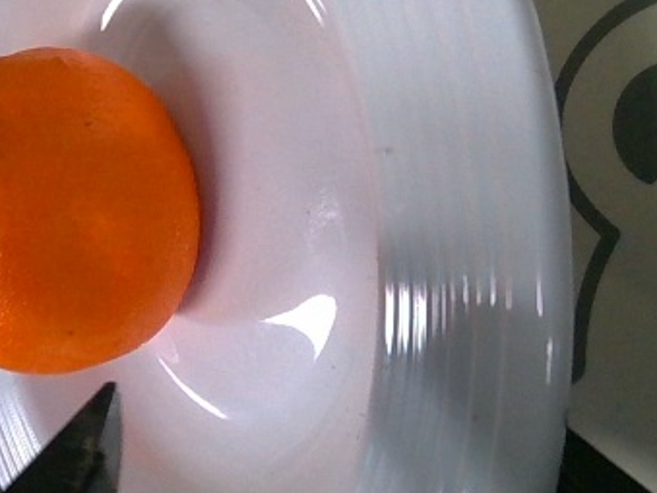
1. Can you tell how far the spot at (493, 231) is from the camera?
roughly 0.085 m
2. how far away is the spot at (489, 354) from the camera in this shot
roughly 0.088 m
3. Camera distance of the spot at (442, 193)?
roughly 0.089 m
4. Check whether the distance from the camera to the spot at (396, 470) exceeds 0.07 m. True or false?
true
5. Estimate depth: the spot at (448, 28).
roughly 0.085 m
6. What's the range from the camera to the spot at (520, 447)?
roughly 0.087 m
